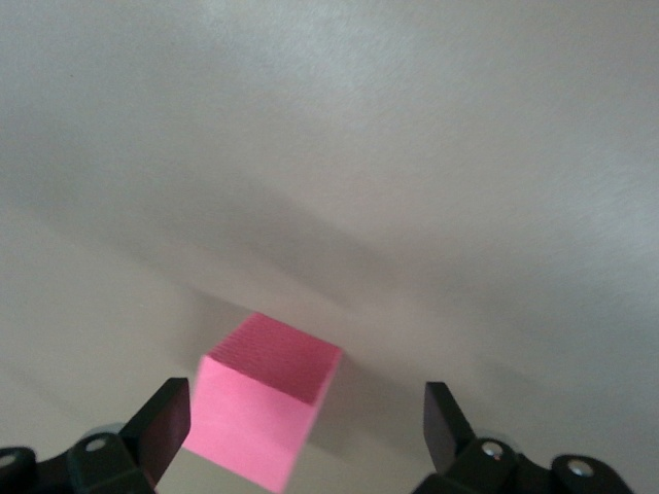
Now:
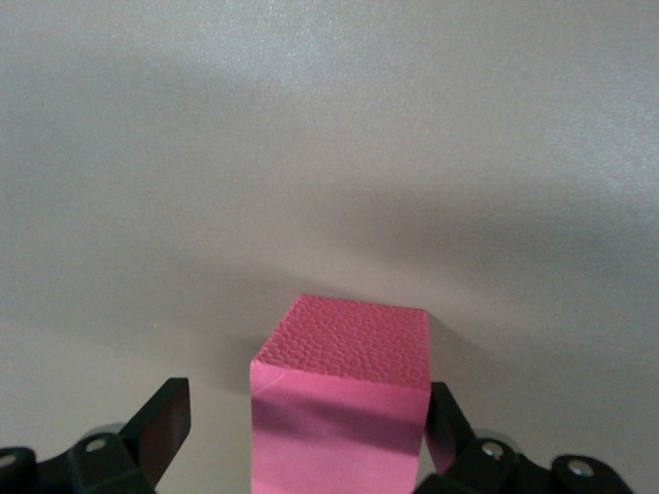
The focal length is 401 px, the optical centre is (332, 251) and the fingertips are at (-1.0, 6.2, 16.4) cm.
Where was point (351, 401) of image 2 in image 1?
[265, 402]
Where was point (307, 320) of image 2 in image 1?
[253, 334]
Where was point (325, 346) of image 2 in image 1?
[259, 357]
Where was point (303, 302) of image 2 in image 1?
[255, 318]
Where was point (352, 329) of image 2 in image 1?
[282, 349]
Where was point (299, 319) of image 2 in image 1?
[247, 332]
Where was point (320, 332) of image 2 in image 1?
[259, 346]
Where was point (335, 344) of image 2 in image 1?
[266, 357]
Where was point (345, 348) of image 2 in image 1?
[272, 362]
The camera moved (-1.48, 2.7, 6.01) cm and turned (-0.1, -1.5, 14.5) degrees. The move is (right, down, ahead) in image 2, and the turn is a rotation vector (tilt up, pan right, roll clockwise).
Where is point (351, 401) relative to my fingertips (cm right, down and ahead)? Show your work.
Match in image 1: (265, 402)
Lens distortion: small
Corrected for the turn = (265, 402) rotated by (0.1, 1.5, -14.5) degrees = (315, 411)
Shift in x = 315 - 351 = -36 px
Pixels from centre = 315 - 332 = -17 px
Depth = (focal length * move right - pixels from centre * move ahead) / shift = (401 * (-1.48) - (-17) * 6.01) / (-36) = (-593.48 - (-102.17)) / (-36) = -491.31 / (-36) = 13.6 cm
Right of the camera = (x - centre x) * depth / focal length = (351 - 332) * 13.6 / 401 = 0.6 cm
Down from the camera = (y - centre y) * depth / focal length = (401 - 251) * 13.6 / 401 = 5.1 cm
From the fingertips = (right, down, depth) - fingertips = (0.6, 5.1, 13.6) - (-1.0, 6.2, 16.4) = (1.6, -1.1, -2.8) cm
Between the fingers? maybe
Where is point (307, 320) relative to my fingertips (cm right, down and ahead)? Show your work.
Match in image 1: (253, 334)
Lens distortion: small
Corrected for the turn = (253, 334) rotated by (0.1, 1.5, -14.5) degrees = (287, 349)
Shift in y = 349 - 320 = 29 px
Pixels from centre = 349 - 251 = 98 px
Depth = (focal length * move down - pixels from centre * move ahead) / shift = (401 * 2.7 - 98 * 6.01) / 29 = (1082.7 - 588.98) / 29 = 493.72 / 29 = 17.0 cm
Right of the camera = (x - centre x) * depth / focal length = (307 - 332) * 17.0 / 401 = -1.1 cm
Down from the camera = (y - centre y) * depth / focal length = (320 - 251) * 17.0 / 401 = 2.9 cm
From the fingertips = (right, down, depth) - fingertips = (-1.1, 2.9, 17.0) - (-1.0, 6.2, 16.4) = (-0.1, -3.3, 0.6) cm
Between the fingers? no
